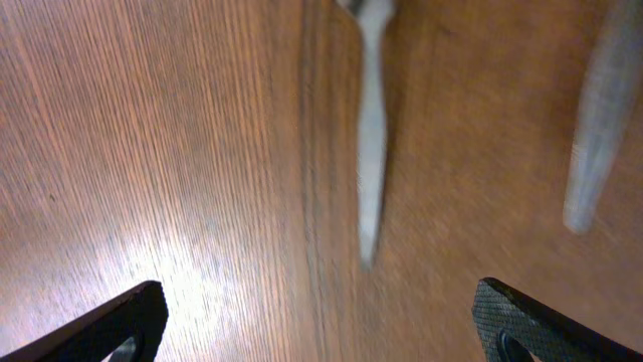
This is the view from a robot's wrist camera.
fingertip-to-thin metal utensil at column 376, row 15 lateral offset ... 2 cm right
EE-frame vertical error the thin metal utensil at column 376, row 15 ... 7 cm up
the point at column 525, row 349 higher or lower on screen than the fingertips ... lower
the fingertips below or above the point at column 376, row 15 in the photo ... below
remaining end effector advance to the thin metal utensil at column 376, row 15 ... 6 cm
